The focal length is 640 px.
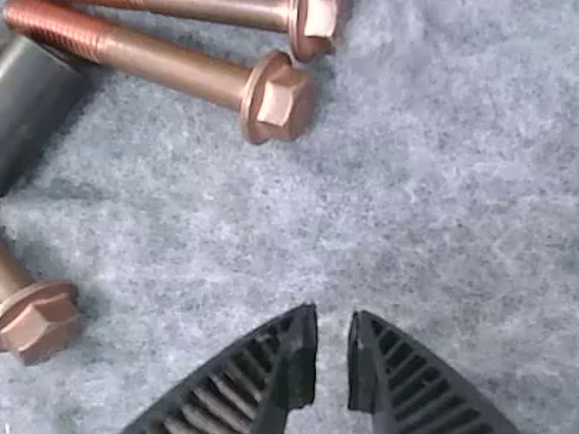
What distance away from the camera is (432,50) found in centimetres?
14.7

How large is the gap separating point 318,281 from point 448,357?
0.108 ft

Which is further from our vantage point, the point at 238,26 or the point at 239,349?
the point at 238,26

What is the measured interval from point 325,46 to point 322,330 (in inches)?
2.46

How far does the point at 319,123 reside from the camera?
15.0cm

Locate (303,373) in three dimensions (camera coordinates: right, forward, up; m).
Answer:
(0.003, 0.117, -0.028)

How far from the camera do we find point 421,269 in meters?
0.140

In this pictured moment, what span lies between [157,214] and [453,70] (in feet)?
0.248

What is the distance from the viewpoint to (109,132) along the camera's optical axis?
15.9 centimetres

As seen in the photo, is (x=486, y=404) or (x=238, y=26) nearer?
(x=486, y=404)

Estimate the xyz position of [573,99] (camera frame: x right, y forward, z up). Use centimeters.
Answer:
(6.3, 13.8, 2.6)

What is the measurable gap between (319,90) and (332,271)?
4.3 cm

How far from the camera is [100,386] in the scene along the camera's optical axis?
5.88 inches

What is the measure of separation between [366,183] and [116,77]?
0.214 feet

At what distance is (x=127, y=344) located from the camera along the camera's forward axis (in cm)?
15.0

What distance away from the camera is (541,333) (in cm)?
13.2

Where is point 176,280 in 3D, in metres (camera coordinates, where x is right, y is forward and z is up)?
(-0.025, 0.150, -0.014)

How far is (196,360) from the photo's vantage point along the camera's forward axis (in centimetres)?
14.6

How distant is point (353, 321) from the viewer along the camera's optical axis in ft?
0.417

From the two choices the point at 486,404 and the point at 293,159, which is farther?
the point at 293,159

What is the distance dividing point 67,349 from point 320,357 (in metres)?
0.057
